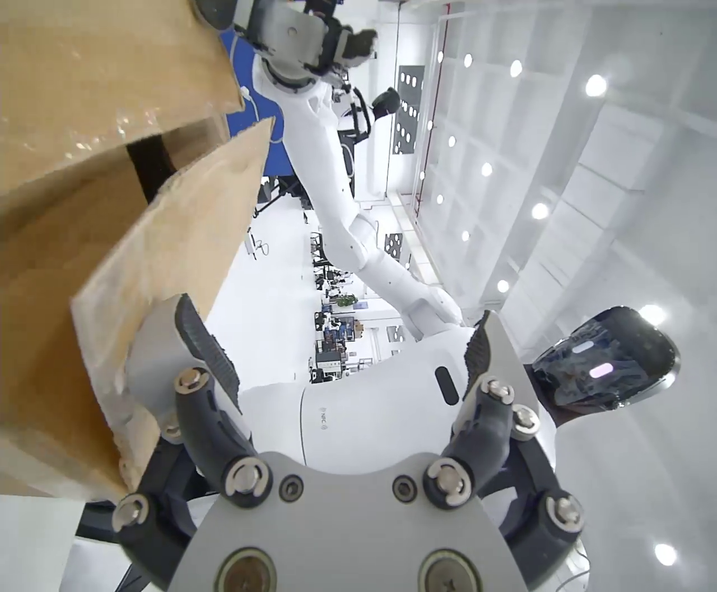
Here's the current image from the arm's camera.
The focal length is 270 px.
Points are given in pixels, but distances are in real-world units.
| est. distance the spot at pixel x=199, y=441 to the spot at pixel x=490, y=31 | 752 cm |
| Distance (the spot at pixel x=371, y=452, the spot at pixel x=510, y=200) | 604 cm |
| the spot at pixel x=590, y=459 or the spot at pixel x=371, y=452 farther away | the spot at pixel x=590, y=459 |
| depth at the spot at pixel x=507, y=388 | 8 cm |
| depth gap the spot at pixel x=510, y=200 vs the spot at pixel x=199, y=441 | 503 cm |
